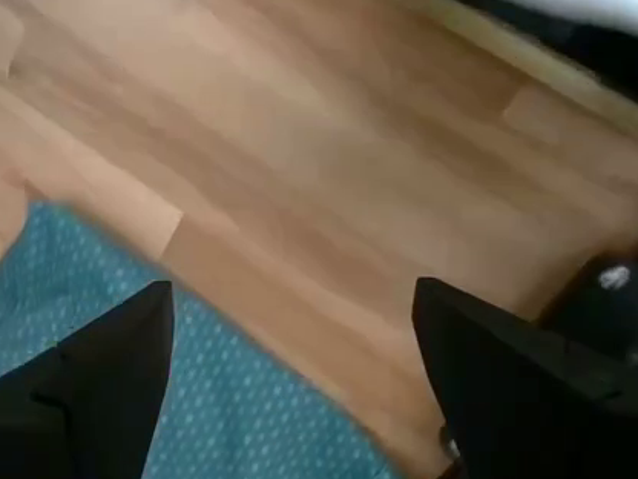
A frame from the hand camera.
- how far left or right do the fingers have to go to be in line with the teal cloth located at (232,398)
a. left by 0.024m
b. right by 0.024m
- a
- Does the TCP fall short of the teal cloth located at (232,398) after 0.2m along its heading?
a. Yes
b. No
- b
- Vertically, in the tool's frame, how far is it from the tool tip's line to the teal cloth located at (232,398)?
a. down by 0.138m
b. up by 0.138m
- a
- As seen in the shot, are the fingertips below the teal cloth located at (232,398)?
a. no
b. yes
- a
